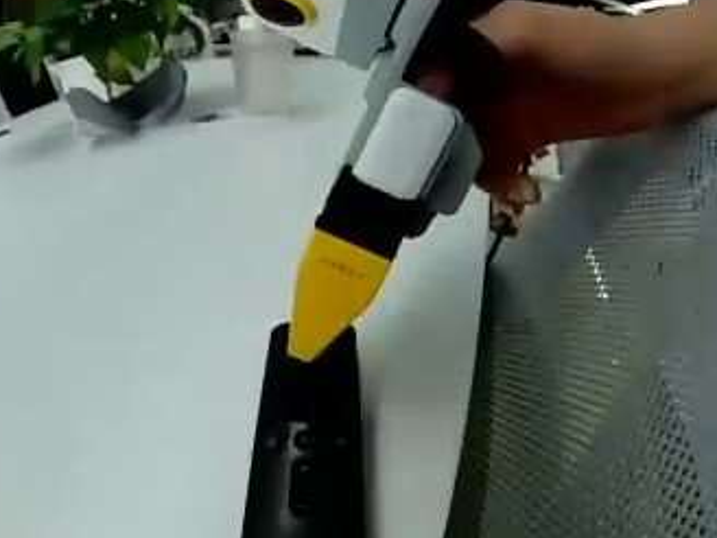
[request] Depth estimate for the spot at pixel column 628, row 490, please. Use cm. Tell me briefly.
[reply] About 11 centimeters from the camera.
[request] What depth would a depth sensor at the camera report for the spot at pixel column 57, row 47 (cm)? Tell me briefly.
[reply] It's about 49 centimeters away.
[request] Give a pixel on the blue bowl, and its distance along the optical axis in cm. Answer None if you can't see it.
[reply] None
